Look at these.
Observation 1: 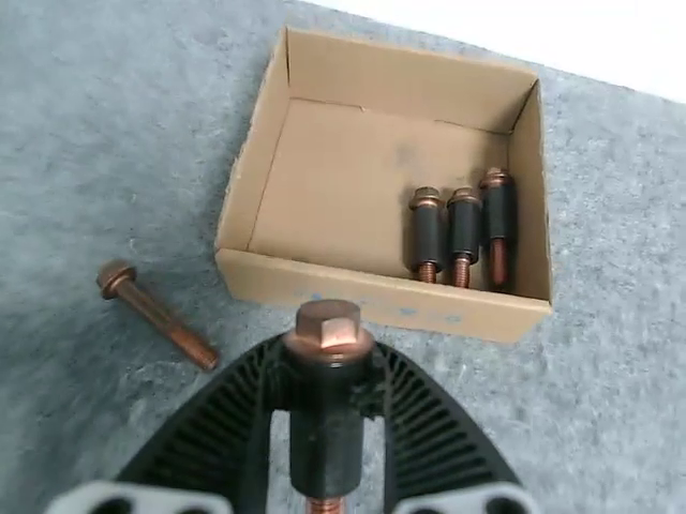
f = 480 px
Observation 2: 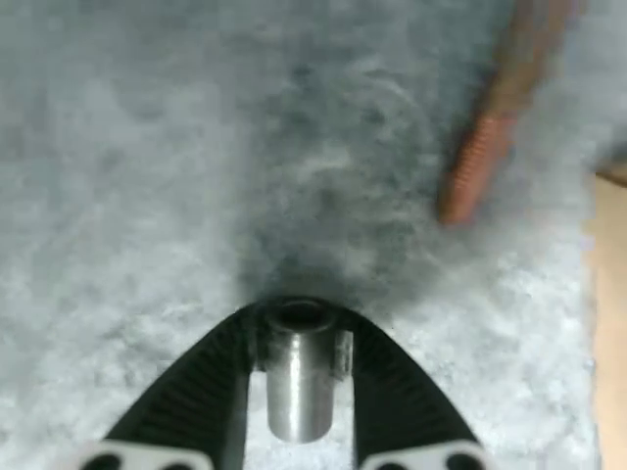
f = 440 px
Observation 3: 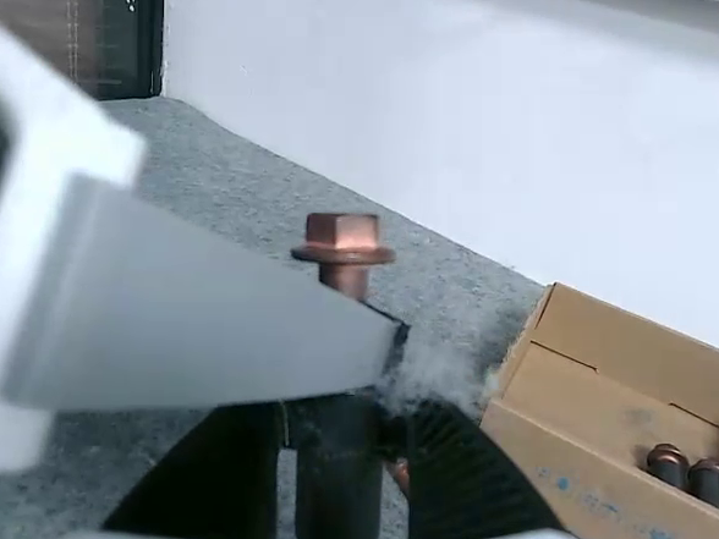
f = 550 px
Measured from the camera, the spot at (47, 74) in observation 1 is 32.1 cm away.
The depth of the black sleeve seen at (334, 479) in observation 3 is 10.7 cm.
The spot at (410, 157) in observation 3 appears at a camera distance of 52.5 cm.
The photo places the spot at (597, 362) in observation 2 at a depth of 13.2 cm.
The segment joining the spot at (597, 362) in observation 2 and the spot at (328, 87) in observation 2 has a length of 11.2 cm.
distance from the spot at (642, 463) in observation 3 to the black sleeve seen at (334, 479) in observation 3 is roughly 27.2 cm
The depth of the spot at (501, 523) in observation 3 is 8.1 cm.
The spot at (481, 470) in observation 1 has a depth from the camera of 8.1 cm.
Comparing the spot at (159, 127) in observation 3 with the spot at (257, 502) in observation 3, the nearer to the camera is the spot at (257, 502) in observation 3.
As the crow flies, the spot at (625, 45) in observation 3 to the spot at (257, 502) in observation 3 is 42.1 cm.
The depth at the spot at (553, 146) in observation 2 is 10.9 cm.
